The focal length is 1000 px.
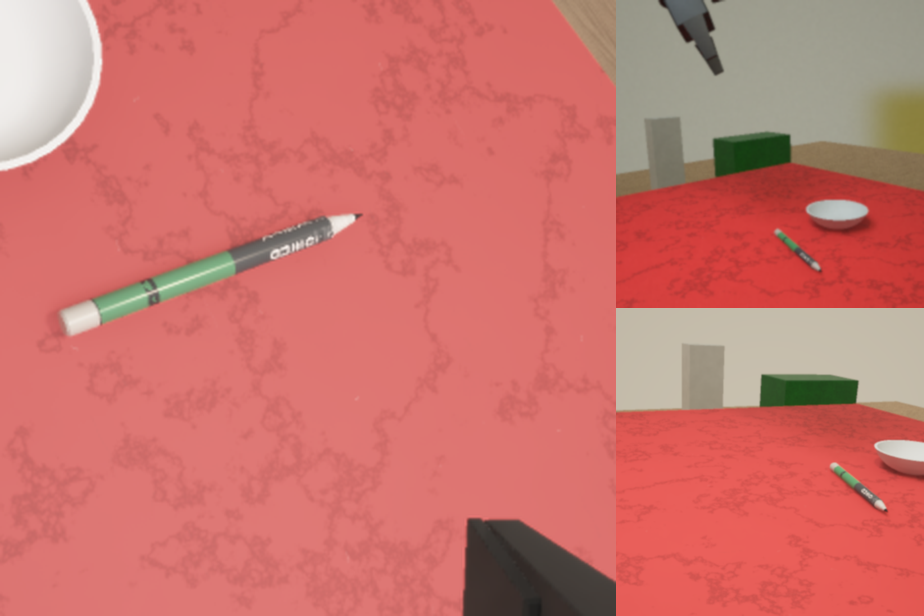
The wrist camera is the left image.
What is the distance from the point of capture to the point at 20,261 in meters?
0.384

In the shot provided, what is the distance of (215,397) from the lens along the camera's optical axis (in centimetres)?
40.5

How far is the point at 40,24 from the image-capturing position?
0.399 meters

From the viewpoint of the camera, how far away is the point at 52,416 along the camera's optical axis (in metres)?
0.376

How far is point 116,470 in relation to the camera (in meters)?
0.382

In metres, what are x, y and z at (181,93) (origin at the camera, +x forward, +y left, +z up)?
(0.429, 0.054, 0.092)

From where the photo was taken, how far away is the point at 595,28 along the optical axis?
160.6cm

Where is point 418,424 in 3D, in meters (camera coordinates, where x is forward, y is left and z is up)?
(0.440, -0.047, -0.050)

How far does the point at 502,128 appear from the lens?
49.3 cm

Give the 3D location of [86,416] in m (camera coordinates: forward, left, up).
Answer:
(0.382, 0.085, -0.042)

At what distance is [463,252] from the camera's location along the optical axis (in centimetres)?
46.9

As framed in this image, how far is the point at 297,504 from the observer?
0.409m
